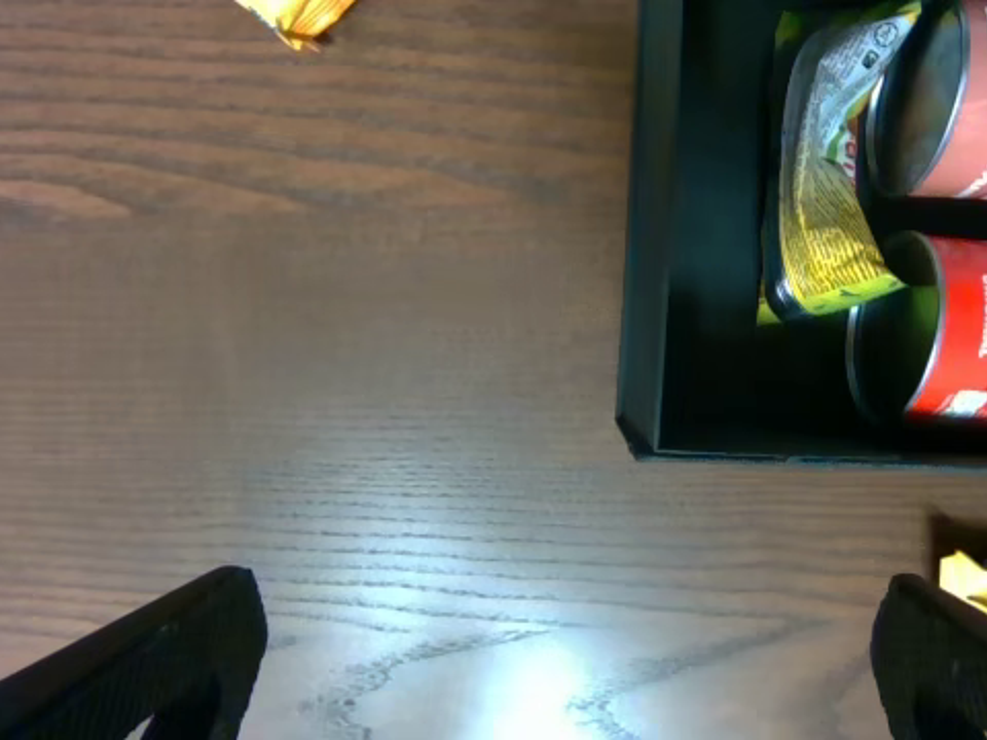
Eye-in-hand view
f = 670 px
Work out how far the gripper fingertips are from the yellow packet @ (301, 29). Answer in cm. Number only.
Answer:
25.2
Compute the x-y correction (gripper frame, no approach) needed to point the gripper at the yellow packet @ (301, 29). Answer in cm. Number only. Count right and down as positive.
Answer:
[-10.2, -7.8]
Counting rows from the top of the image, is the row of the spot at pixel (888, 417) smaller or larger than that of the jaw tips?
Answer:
smaller
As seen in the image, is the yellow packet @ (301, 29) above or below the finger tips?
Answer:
above
